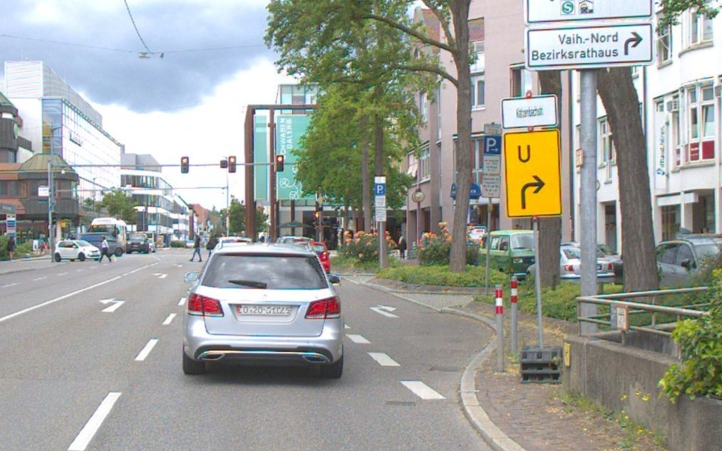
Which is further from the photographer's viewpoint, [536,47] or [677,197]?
[677,197]

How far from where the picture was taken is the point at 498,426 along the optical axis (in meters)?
9.70

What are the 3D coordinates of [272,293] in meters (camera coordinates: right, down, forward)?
(-0.93, 0.67, 11.94)

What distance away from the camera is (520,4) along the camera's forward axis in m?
14.0

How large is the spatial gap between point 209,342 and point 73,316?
10466mm

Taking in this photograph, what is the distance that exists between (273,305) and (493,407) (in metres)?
2.58

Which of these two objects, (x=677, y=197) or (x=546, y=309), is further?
(x=677, y=197)

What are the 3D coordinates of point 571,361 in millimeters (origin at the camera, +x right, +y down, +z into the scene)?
(1973, 1224, 10933)

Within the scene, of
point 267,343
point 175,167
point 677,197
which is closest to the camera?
point 267,343

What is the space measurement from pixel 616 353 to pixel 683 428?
2.96m

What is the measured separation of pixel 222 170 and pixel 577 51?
60.4 metres

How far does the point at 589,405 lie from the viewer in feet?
33.3

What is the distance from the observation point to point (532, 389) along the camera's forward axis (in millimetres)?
12014

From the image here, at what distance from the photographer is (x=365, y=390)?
39.5 ft

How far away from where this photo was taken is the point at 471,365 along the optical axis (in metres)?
14.7

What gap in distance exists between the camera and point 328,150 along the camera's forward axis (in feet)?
202

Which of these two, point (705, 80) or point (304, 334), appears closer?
point (304, 334)

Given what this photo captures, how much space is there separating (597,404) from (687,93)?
36629mm

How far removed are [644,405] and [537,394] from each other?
112 inches

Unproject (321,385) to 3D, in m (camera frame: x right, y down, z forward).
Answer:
(-0.44, 1.68, 12.55)

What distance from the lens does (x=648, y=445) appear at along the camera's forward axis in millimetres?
8173

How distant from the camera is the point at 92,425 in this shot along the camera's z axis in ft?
30.2

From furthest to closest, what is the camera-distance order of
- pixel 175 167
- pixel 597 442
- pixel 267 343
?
1. pixel 175 167
2. pixel 267 343
3. pixel 597 442
